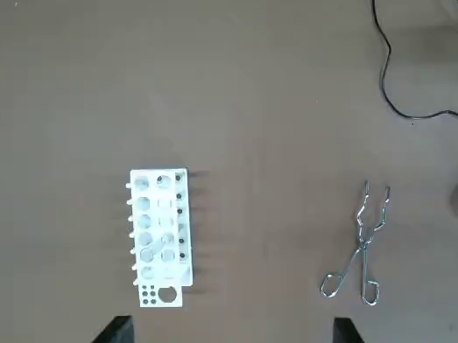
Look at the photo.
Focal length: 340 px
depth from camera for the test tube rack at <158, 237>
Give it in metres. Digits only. 0.540
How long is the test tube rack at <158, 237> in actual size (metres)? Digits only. 0.221
